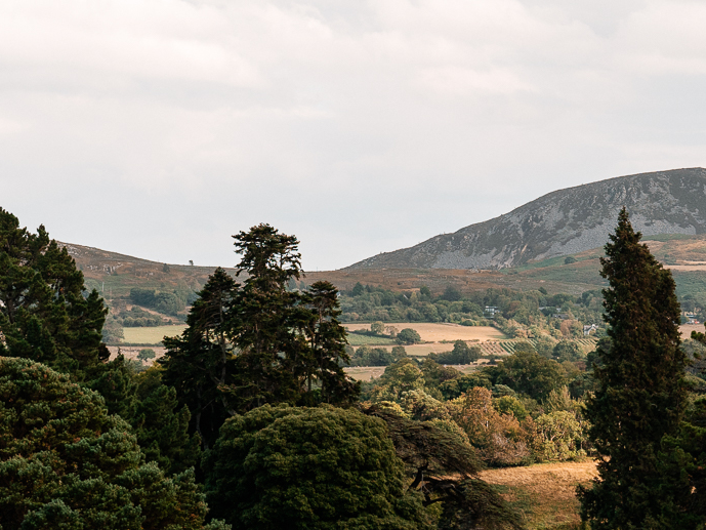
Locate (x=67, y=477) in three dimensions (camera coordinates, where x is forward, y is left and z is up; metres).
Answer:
(34.33, 6.92, -5.21)

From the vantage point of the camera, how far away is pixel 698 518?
1923 inches

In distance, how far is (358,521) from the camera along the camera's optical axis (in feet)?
220

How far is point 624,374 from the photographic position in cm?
7764

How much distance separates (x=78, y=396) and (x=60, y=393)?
449mm

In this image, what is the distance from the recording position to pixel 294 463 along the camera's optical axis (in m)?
67.7

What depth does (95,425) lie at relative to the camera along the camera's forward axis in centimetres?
3770

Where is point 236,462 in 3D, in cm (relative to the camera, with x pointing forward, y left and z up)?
(7050, 586, -1006)

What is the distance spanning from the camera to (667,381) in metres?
77.2

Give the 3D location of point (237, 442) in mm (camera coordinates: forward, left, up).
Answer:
(70523, 5799, -9013)

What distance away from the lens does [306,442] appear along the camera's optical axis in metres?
68.9

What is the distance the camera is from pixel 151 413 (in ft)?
236

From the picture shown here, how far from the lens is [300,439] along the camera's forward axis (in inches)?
2720
